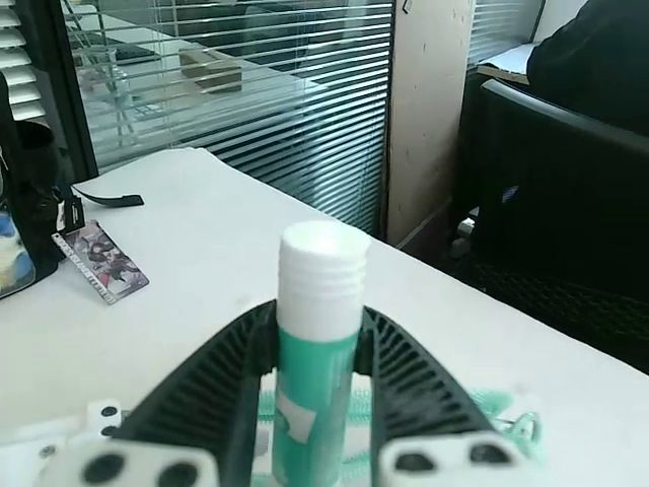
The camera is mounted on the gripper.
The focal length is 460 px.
Is point 486,91 nearer to the point the photo was taken from than the dark bag at 25,202?
a. Yes
b. No
Answer:
b
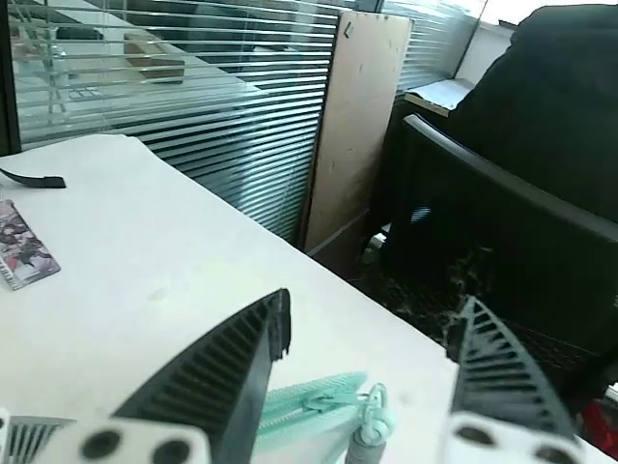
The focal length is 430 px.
Is the small printed card at 21,249 nearer to the point the photo was taken from than the black strip at 34,180?
a. No
b. Yes
Answer:
b
